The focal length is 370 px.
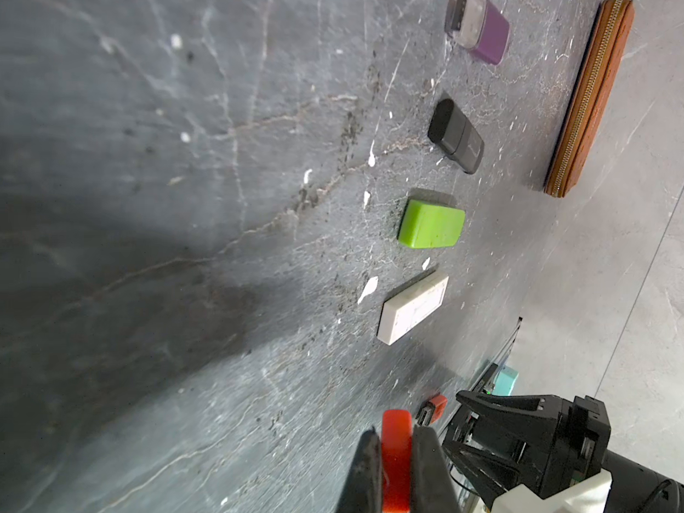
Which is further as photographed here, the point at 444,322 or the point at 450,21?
the point at 444,322

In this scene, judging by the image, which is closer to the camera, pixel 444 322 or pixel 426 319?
pixel 426 319

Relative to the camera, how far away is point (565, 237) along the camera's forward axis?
26.63 inches

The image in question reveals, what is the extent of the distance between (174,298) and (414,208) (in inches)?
3.62

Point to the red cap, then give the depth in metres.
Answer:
(396, 471), 0.086 metres

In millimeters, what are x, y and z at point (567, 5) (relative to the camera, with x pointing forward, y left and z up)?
(234, -160, 166)

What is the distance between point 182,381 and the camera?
0.091 m

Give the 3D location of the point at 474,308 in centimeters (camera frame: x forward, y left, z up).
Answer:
(32.0, -12.2, -4.4)

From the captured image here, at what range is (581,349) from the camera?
2.234 feet

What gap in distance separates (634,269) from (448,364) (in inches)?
21.47

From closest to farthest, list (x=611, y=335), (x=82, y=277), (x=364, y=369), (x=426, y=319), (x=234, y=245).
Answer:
(x=82, y=277)
(x=234, y=245)
(x=364, y=369)
(x=426, y=319)
(x=611, y=335)

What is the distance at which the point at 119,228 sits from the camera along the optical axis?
0.225ft

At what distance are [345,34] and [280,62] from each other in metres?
0.021

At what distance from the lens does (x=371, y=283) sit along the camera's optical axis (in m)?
0.146

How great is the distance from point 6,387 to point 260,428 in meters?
0.069

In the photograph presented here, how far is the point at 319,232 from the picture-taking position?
0.110 metres

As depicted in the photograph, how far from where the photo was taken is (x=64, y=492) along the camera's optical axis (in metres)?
0.079

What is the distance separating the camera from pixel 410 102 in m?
0.123
